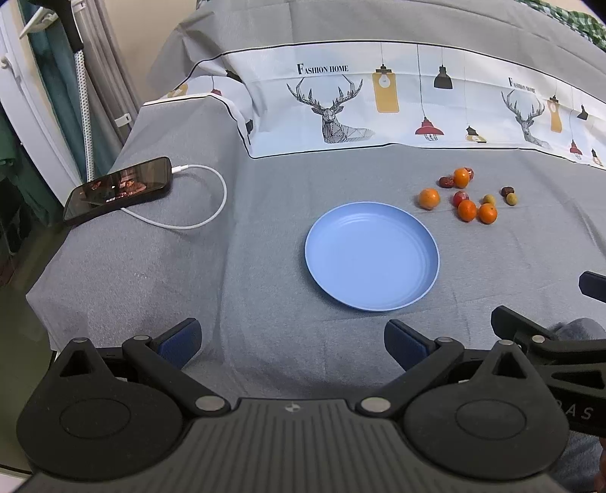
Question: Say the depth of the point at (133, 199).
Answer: Roughly 0.298 metres

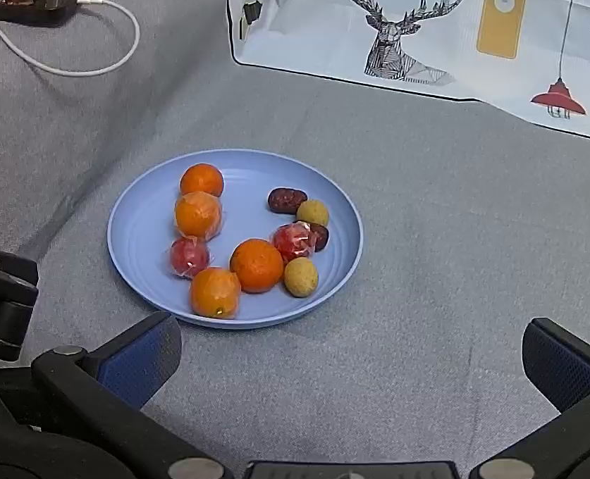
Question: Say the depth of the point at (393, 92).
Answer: Roughly 0.637 metres

